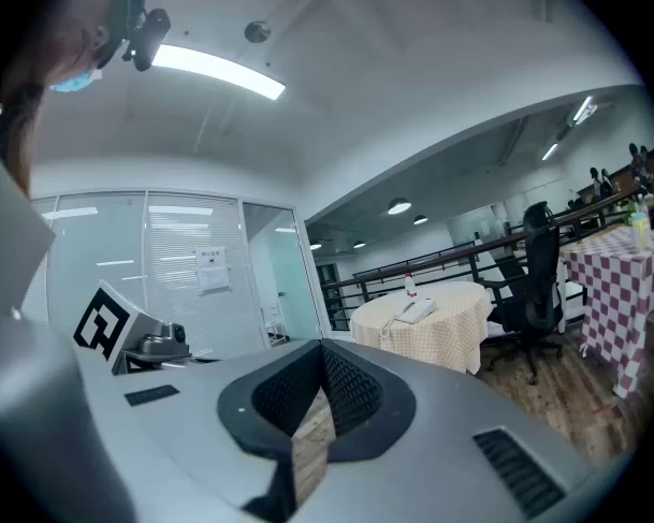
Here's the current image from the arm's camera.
Of the telephone seen at (417, 308) and the spot at pixel (330, 180), the lower depth value goes to the telephone seen at (417, 308).
The camera sees the spot at pixel (278, 241) at a depth of 9.1 feet.
In terms of distance to the camera, between the spot at pixel (397, 201) and the spot at pixel (235, 204) the larger belongs to the spot at pixel (397, 201).
Of the spot at pixel (216, 345) and the spot at pixel (302, 321), the shallower in depth is the spot at pixel (216, 345).
The depth at the spot at pixel (206, 232) is 5.0 feet.
distance from the telephone seen at (417, 308) to the spot at pixel (278, 241) is roughly 8.0 feet
